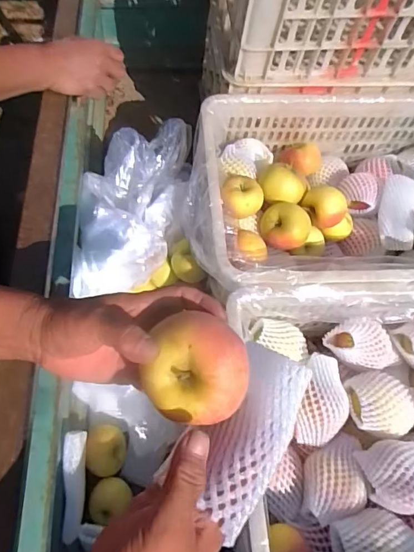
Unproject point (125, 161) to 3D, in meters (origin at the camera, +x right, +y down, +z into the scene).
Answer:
(-0.140, -0.194, 0.723)

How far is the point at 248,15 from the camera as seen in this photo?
0.64 meters

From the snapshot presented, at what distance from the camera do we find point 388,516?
2.043ft

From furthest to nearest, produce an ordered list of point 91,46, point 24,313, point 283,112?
1. point 283,112
2. point 91,46
3. point 24,313

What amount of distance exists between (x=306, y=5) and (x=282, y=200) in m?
0.30

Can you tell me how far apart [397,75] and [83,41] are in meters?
0.58

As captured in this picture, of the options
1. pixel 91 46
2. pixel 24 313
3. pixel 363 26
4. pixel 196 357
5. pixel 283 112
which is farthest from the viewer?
pixel 283 112

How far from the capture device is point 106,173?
0.75m

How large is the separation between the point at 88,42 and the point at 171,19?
553mm

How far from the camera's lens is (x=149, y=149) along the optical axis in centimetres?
76.4

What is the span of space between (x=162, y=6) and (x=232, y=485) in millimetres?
1029

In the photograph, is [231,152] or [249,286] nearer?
[249,286]

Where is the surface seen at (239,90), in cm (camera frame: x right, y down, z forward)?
(6.0, -34.0, 77.5)

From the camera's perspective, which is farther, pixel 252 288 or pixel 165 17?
pixel 165 17

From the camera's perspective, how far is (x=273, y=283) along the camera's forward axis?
618 millimetres

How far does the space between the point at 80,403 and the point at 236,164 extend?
469mm

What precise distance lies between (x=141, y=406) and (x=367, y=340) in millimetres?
355

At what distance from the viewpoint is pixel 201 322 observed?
331 mm

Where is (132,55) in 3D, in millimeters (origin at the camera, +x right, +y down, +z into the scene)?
(-201, -595, 1105)

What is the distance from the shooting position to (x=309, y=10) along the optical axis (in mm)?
643

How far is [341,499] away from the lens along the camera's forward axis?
0.62 m

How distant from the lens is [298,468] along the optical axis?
66.4 cm
